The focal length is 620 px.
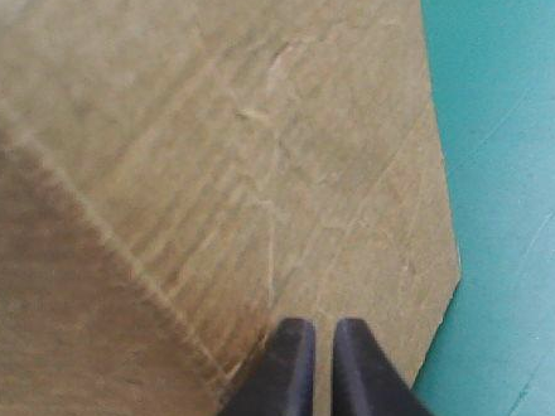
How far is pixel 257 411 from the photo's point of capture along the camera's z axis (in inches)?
3.36

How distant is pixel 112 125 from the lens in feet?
0.255

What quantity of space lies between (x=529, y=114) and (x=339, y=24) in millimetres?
151

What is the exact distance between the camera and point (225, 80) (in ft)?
0.309

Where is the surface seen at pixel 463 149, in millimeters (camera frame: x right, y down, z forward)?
(75, -24, 248)

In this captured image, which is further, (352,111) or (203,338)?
(352,111)

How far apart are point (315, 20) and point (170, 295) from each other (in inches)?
2.19

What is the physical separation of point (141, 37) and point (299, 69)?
0.124 ft

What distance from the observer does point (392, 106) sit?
14.8cm

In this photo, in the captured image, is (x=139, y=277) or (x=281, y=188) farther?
(x=281, y=188)

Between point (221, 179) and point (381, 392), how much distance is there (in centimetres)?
4.0

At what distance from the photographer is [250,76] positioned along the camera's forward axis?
9.9 centimetres

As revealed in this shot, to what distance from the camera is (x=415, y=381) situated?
21.8 centimetres

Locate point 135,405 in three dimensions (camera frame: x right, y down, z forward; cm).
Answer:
(-2.5, 3.5, 11.3)

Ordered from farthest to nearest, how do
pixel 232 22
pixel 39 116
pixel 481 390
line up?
pixel 481 390 > pixel 232 22 > pixel 39 116

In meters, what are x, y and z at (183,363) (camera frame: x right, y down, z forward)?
(-0.014, 0.024, 0.098)

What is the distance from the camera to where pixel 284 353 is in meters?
0.102

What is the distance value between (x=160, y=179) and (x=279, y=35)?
0.112ft

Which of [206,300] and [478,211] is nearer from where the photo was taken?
[206,300]

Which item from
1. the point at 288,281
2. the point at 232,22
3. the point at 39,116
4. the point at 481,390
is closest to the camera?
the point at 39,116

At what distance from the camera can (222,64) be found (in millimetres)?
93

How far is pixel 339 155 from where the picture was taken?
0.130 m

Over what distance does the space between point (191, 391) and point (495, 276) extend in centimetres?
15.0
